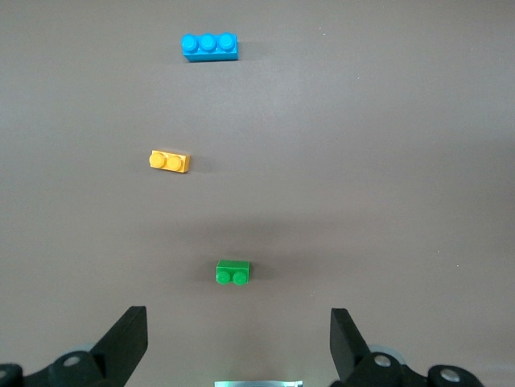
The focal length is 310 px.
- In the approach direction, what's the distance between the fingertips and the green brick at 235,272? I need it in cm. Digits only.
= 43
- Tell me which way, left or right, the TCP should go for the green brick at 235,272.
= left
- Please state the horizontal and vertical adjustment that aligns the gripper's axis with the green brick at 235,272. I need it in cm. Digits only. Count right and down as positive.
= -4, 12
